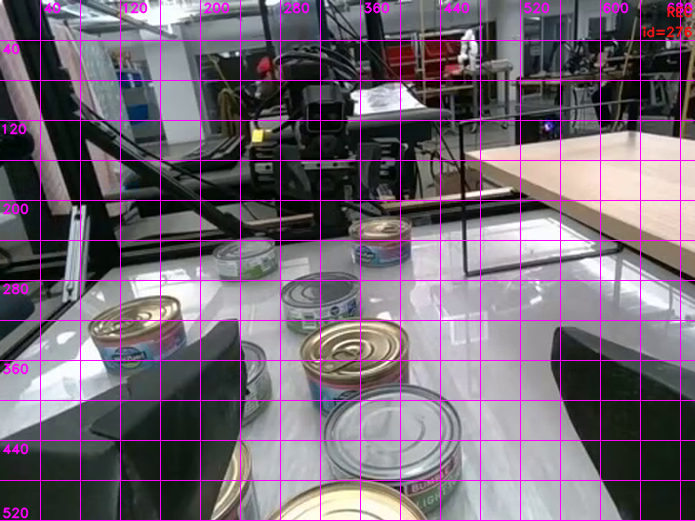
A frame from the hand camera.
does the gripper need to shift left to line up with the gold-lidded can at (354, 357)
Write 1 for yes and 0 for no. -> 1
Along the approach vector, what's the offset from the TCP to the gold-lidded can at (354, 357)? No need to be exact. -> 21 centimeters in the pointing direction.
